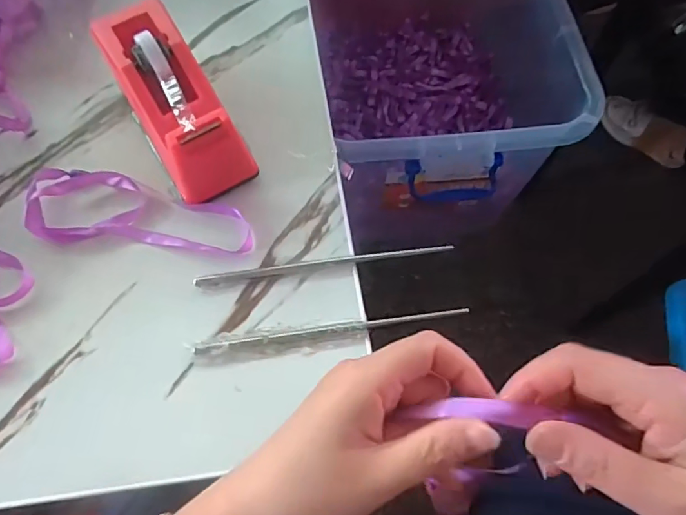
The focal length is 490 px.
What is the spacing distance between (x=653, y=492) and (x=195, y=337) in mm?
260

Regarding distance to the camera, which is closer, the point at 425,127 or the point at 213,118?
the point at 213,118

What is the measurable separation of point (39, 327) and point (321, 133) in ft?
0.837

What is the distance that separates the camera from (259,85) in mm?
429

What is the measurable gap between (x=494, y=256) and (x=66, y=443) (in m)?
0.941

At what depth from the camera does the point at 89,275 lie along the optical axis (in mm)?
349

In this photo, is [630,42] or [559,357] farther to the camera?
[630,42]

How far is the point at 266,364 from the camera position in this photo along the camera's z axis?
1.061 ft

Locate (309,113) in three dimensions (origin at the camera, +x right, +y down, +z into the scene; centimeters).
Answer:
(-2.8, -12.0, 41.3)

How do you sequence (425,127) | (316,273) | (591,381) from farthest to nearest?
(425,127) → (316,273) → (591,381)

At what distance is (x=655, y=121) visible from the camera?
111.1 cm

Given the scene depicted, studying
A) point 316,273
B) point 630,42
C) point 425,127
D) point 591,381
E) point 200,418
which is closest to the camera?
point 591,381

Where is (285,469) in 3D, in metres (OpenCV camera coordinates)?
(-0.025, 0.092, 0.212)

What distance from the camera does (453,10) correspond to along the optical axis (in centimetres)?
85.8

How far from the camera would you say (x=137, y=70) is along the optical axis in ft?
1.138

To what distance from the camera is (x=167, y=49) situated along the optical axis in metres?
0.352

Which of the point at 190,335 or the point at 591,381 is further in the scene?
the point at 190,335

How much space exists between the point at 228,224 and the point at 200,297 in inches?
2.32

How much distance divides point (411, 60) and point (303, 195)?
1.512ft

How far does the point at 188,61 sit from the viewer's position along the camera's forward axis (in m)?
0.355

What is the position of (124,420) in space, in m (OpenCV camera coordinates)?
(-0.141, 0.104, 0.309)

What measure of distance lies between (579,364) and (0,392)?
1.124ft

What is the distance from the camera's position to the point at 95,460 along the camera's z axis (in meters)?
0.301
